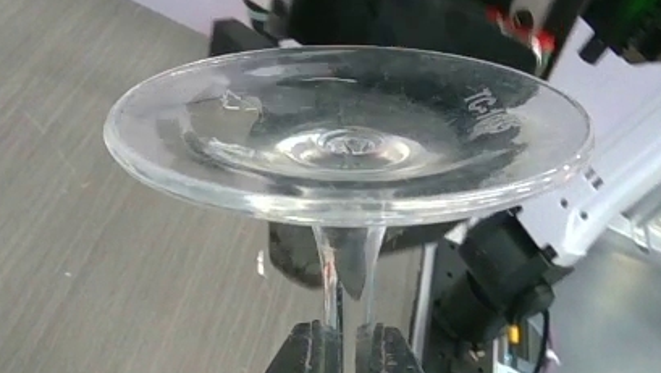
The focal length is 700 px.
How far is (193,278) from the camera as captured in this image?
1.945 feet

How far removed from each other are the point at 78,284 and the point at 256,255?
15.8 centimetres

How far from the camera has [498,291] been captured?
576 mm

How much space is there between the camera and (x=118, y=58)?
745 millimetres

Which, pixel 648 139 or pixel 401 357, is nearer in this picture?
pixel 401 357

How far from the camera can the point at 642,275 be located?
85.3cm

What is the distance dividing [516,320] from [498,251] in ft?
0.213

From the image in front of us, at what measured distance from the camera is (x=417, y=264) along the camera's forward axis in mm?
703

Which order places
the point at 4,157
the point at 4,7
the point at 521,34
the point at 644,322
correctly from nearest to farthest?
the point at 521,34 → the point at 4,157 → the point at 4,7 → the point at 644,322

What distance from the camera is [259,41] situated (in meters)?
0.227

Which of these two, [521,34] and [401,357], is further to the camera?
[521,34]

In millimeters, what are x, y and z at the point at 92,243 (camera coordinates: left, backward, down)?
(195, -580, 47)

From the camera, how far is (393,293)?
0.663 m

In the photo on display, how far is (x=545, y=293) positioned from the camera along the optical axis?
0.564 metres

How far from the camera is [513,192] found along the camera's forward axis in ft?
0.282

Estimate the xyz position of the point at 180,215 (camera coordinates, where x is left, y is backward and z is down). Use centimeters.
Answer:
(13.5, -63.5, 2.7)

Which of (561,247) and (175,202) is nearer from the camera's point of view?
(561,247)

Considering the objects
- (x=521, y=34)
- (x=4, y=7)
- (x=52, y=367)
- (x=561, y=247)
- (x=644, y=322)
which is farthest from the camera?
(x=644, y=322)

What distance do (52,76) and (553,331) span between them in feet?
1.856

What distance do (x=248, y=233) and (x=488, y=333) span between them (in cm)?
24.1

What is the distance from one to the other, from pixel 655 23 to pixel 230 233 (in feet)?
1.445

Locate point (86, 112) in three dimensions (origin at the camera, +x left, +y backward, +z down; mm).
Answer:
(231, -678, -69)

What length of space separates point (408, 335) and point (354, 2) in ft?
1.519
